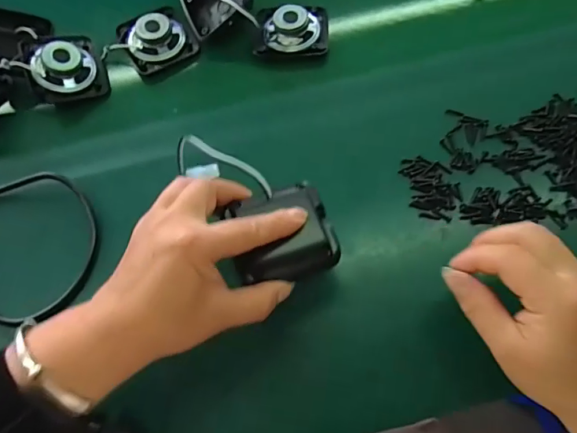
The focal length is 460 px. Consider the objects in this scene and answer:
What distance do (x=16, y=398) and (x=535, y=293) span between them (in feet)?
0.891

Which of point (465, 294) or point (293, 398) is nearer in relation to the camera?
point (465, 294)

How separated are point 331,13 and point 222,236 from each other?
946mm

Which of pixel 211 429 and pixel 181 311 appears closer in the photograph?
pixel 181 311

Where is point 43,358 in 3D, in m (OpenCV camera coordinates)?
(-0.124, 0.072, 0.237)

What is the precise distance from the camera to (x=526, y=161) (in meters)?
0.373

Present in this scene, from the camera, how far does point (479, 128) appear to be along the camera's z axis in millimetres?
392

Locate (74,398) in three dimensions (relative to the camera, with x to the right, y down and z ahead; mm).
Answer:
(-113, 96, 247)

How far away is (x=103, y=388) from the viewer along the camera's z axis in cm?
25.7

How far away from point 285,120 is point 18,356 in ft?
0.985

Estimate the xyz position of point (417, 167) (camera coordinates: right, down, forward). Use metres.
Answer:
(0.109, -0.041, 0.380)

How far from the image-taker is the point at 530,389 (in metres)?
0.263

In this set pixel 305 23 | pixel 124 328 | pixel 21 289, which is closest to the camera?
pixel 124 328

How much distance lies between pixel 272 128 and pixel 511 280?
0.268 meters

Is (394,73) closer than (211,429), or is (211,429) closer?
(211,429)

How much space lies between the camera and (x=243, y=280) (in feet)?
0.989

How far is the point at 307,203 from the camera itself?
0.315 metres

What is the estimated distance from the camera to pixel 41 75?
43.4cm

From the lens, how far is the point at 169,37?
453mm

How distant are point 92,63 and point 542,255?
42.0 centimetres

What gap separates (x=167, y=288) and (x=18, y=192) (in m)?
0.227

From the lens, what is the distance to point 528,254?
0.255m

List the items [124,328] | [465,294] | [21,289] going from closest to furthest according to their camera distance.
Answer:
[124,328] → [465,294] → [21,289]
